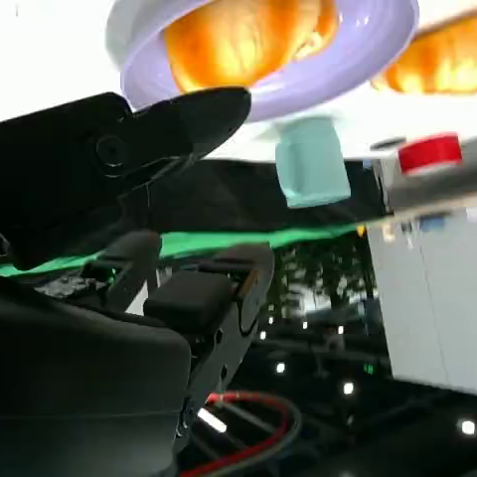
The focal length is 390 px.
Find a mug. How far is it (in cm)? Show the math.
Position in the image: (313, 164)
Opposite edges: (277, 170), (342, 155)
Size in pixels = √((342 − 277)² + (170 − 155)²) = 67 px
True size ≈ 8.1 cm
Depth = focal length × true size ÷ size in pixels = 390 × 8.1 ÷ 67 = 47.1 cm
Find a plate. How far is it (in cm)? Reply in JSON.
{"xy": [375, 45], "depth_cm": 27.7}
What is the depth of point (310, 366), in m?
4.900
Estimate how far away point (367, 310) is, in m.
4.430
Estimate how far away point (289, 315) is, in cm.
506.1
